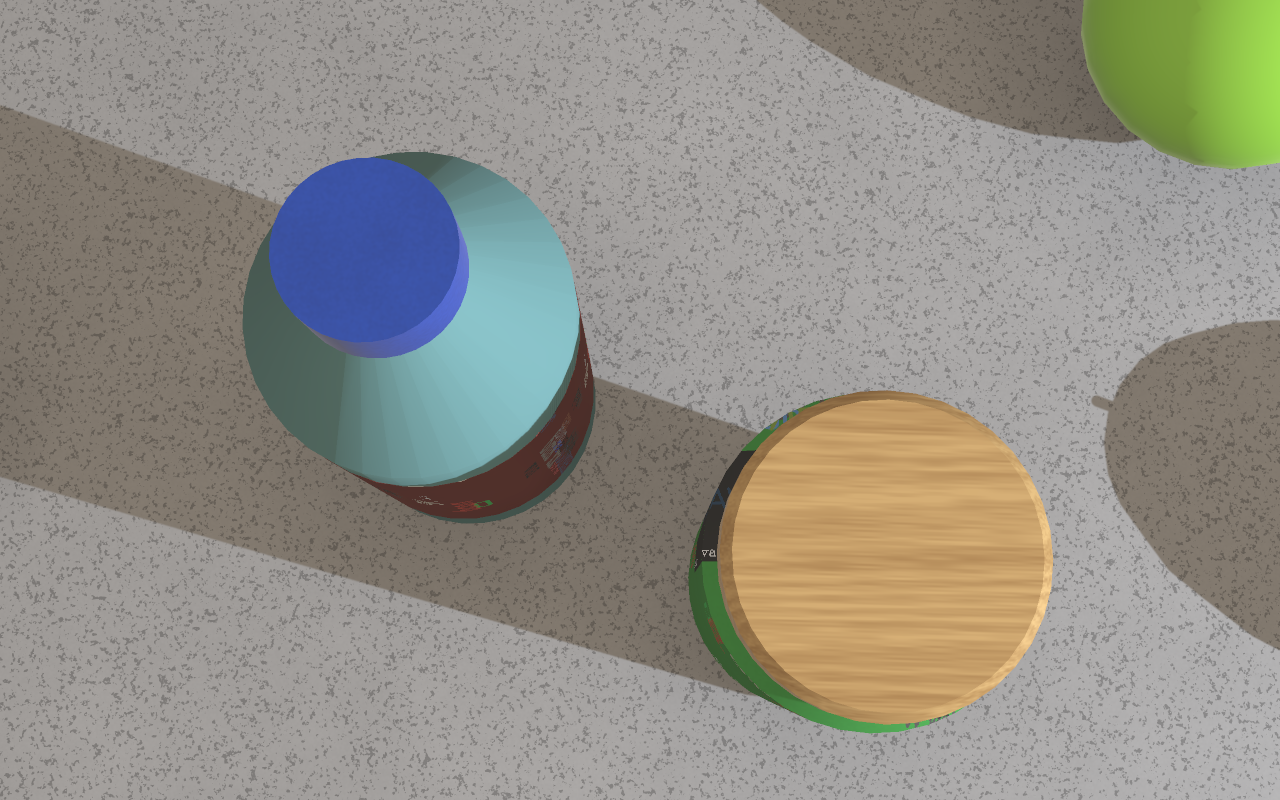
1. In this picture, how far from the camera is the surface at <584, 376>? In m, please. Answer in JSON.
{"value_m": 0.319}
2. Q: distance between the jar located at <872, 562> and the bottle located at <423, 334>? In m, please. Answer in JSON.
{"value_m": 0.085}
3. From where this photo was taken, how far away is the surface at <1043, 475>? In m, please. Answer in JSON.
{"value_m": 0.375}
